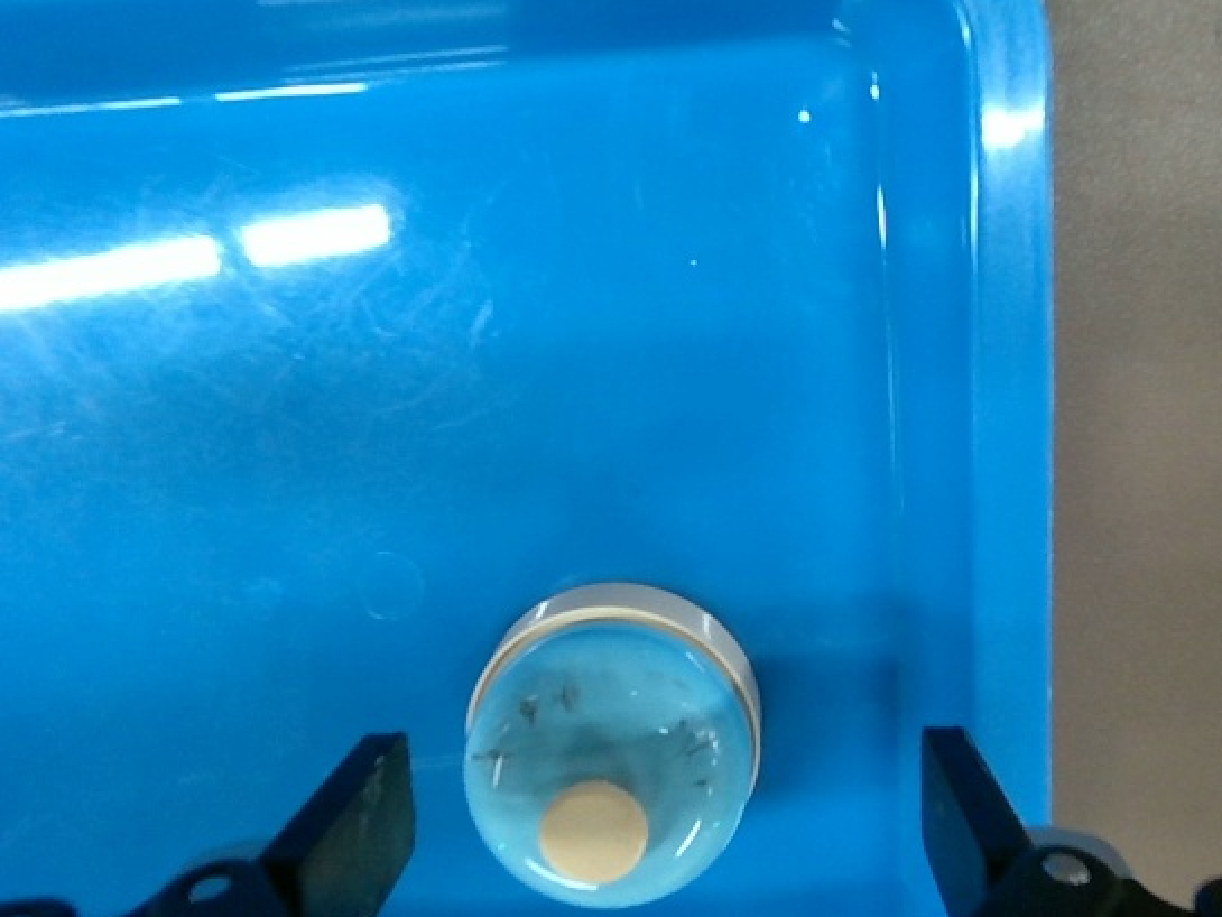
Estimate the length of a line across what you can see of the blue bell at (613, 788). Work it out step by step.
Actual span: about 6.3 cm
Endpoints: (613, 584), (613, 906)
Apparent span = 906 - 584 = 322 px
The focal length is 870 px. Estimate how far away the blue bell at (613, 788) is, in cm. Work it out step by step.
Depth = focal length * actual span / apparent span = 870 * 6.3 / 322 = 17.0 cm
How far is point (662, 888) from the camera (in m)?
0.167
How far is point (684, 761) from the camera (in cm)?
16.5
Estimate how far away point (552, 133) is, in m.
0.175
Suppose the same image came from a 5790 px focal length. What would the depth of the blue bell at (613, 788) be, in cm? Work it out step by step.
Depth = focal length * actual span / apparent span = 5790 * 6.3 / 322 = 113.3 cm
